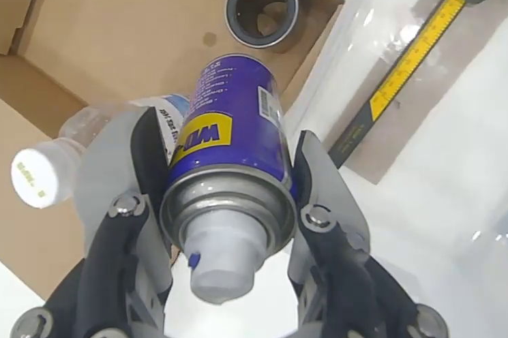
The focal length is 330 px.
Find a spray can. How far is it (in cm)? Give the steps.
Location: (228, 210)
Edges: (169, 184), (290, 172)
Apparent span = sqrt((290 - 169)^2 + (184 - 172)^2) = 122 px
Physical span ≈ 3.9 cm
Distance from the camera = focal length * physical span / apparent span = 330 * 3.9 / 122 = 10.5 cm
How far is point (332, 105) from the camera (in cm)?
28.1
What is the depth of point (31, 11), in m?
0.35
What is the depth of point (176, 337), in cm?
37.7
